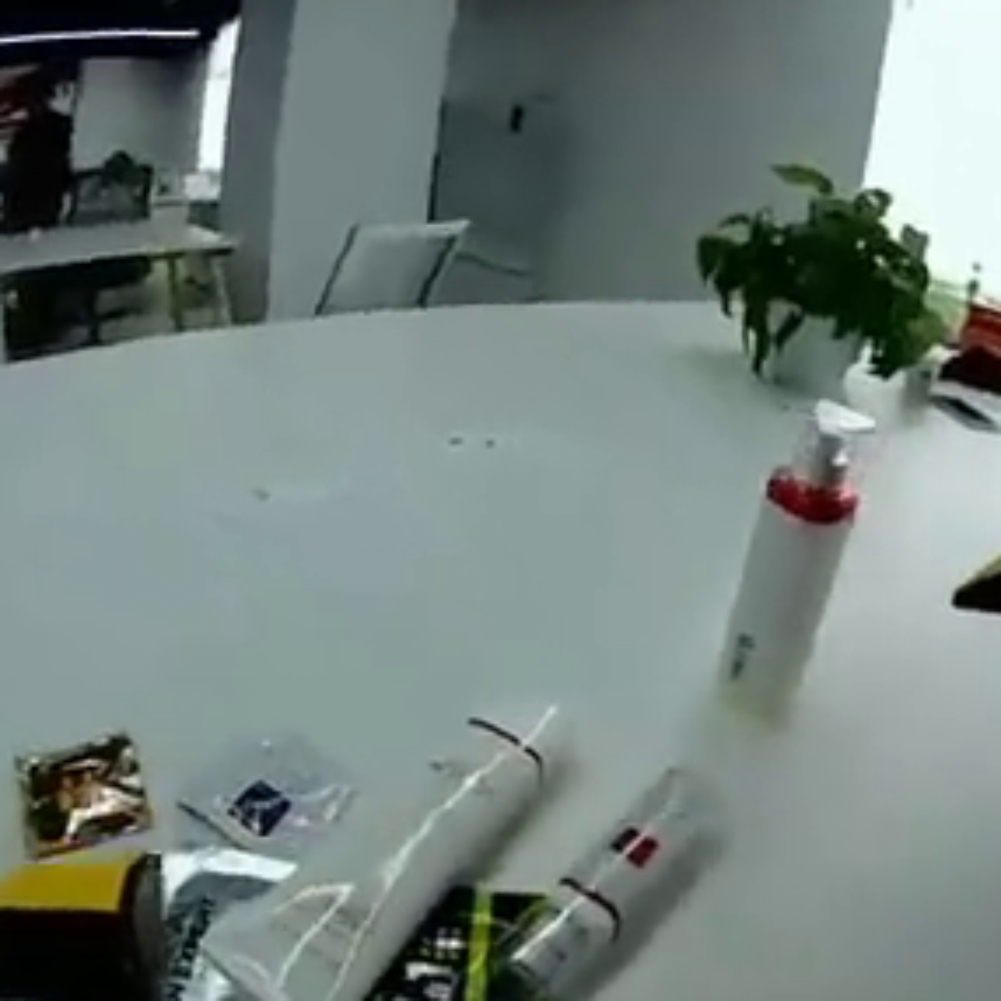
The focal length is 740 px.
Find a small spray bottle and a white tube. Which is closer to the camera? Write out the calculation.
Small spray bottle: pixel (810, 509), depth ≈ 34.5 cm
White tube: pixel (320, 939), depth ≈ 21.8 cm
Compare the depths: 21.8 < 34.5
Closer: white tube
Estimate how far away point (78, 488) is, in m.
0.494
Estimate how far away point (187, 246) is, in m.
1.994
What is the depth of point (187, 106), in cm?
485.1
